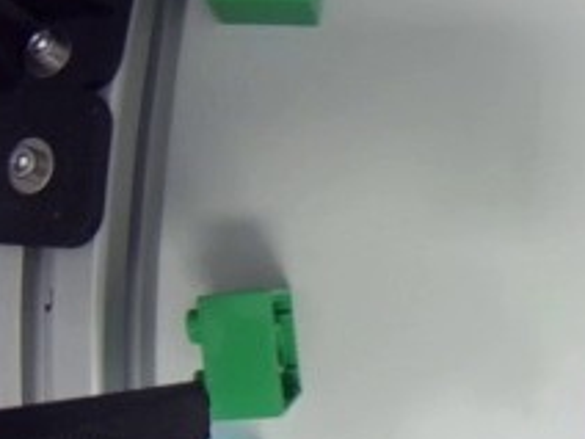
How far away does the green brick seen at (241, 352) sit from the point where this was shot?
A. 10.9 inches
B. 6.0 inches
B
What's the depth of point (64, 142) in this frame?
A. 56.1 inches
B. 26.4 inches
C. 5.9 inches
D. 12.5 inches
C
What is the depth value of point (324, 117)?
A. 1.7 inches
B. 3.5 inches
C. 7.3 inches
D. 15.3 inches
C
Does the gap between the lens and point (164, 131) exceed 10 inches?
A. No
B. Yes
A
how far is it point (407, 20) to point (164, 131)
A. 3.2 inches
B. 1.8 inches
A
What distance separates the green brick seen at (241, 352) from point (34, 227)?
A. 1.4 inches
B. 2.4 inches
C. 0.8 inches
B
